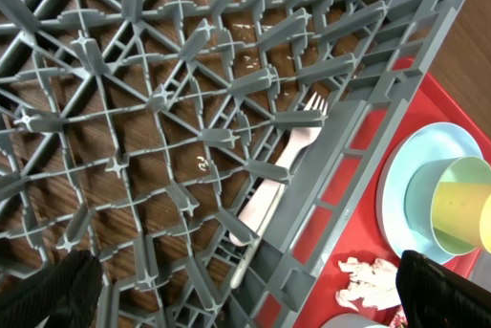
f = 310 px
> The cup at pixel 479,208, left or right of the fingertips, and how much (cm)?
right 23.6
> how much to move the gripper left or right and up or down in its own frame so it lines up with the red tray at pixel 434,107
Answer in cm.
right 23.9, then down 4.6
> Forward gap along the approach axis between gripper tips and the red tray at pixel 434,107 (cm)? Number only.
31.4
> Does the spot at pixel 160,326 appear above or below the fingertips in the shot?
below
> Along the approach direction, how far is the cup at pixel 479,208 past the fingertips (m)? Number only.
0.188
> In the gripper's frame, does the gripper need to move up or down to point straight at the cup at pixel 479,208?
down
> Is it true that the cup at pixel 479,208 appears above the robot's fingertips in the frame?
yes
